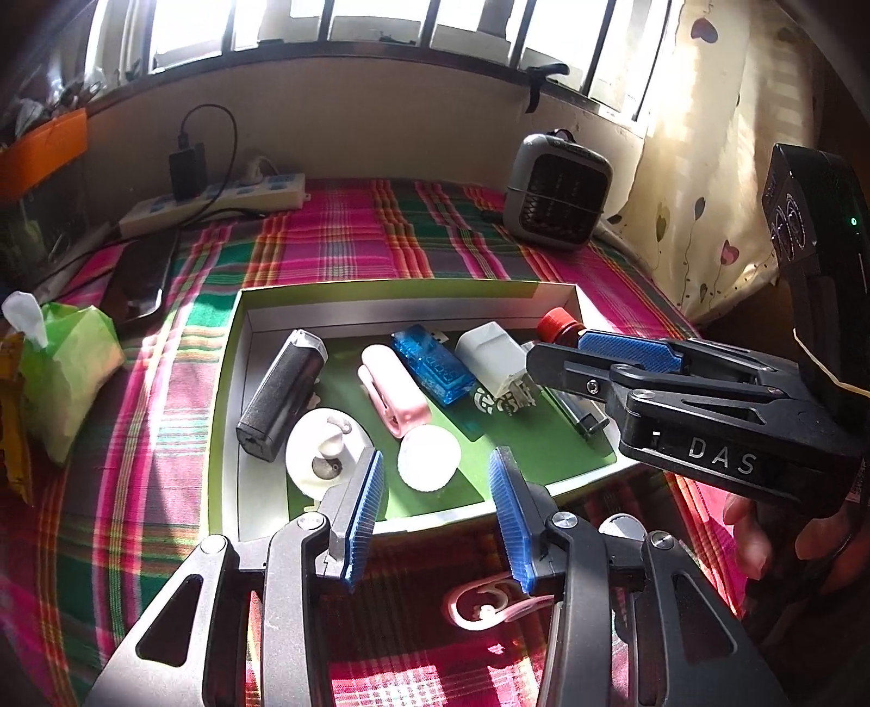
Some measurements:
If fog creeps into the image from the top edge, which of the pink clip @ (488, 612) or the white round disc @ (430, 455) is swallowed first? the white round disc
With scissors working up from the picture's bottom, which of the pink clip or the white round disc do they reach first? the pink clip
